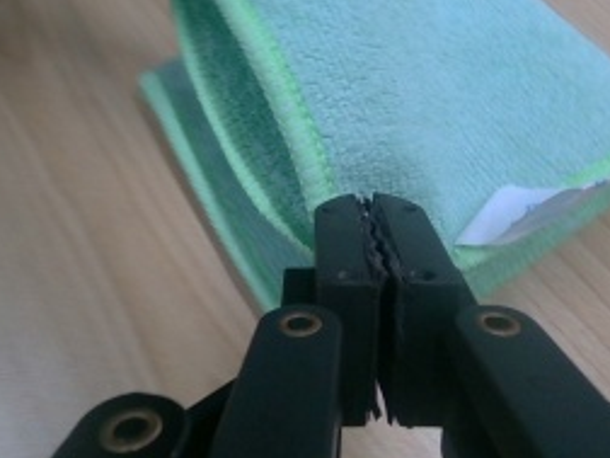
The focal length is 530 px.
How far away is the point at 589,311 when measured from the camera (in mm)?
144

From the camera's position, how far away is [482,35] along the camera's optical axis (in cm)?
15.7

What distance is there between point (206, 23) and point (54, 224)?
0.248 feet

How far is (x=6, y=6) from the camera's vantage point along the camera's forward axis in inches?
7.92

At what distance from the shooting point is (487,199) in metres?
0.115

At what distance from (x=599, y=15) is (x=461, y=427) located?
0.186 meters

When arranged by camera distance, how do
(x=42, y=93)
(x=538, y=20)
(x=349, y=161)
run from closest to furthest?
(x=349, y=161)
(x=538, y=20)
(x=42, y=93)

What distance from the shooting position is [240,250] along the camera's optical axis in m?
0.149

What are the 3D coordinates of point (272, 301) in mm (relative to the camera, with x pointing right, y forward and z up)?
(-9, 140, -19)

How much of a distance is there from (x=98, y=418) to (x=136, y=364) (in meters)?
0.087

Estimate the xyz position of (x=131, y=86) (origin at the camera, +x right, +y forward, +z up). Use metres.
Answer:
(-0.060, 0.182, 0.050)

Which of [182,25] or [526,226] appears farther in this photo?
[182,25]

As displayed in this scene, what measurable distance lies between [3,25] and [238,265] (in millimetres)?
137

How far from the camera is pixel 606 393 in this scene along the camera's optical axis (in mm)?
135

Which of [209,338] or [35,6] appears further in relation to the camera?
[35,6]

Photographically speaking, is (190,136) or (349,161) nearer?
(349,161)

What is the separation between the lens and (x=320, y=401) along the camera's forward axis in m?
0.057

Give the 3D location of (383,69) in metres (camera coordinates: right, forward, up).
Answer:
(0.021, 0.137, 0.042)

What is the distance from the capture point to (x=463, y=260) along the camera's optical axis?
0.108 meters

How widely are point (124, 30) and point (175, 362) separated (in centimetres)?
12.5

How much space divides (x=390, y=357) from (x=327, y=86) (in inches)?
2.41

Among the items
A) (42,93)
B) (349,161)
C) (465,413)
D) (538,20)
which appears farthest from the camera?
(42,93)

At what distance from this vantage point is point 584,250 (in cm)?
15.1
